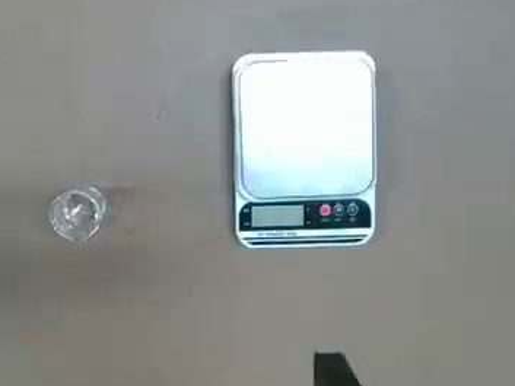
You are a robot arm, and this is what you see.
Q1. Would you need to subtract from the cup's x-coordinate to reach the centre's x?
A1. no

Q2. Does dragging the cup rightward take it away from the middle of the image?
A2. no

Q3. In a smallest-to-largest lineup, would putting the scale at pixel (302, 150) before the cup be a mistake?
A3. yes

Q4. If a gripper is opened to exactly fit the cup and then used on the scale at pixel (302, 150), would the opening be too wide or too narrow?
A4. too narrow

